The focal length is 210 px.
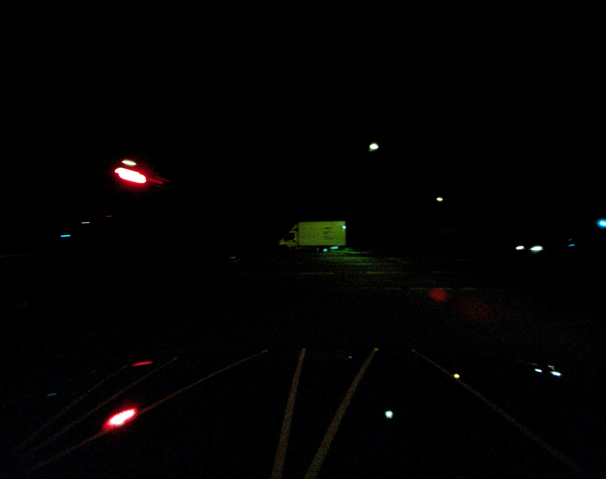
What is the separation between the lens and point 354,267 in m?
10.9

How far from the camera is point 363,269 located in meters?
10.1

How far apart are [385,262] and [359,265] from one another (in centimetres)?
211

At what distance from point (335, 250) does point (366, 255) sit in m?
4.83

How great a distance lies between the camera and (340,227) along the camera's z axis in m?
20.0

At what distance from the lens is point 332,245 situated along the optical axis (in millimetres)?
20686

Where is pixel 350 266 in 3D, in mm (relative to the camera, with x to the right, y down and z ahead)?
(2388, 1291, 11069)

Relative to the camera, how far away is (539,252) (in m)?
14.3

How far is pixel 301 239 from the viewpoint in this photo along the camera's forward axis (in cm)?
2046

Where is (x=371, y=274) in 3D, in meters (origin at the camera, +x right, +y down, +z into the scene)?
(2.84, 1.39, 9.02)

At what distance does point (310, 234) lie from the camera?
21.2 m

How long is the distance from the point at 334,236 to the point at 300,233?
324 cm

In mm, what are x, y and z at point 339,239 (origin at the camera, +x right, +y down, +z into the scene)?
(3317, -202, 20147)

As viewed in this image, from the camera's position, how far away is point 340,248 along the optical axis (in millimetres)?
21401

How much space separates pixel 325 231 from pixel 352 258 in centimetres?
613

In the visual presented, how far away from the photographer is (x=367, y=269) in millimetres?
10293
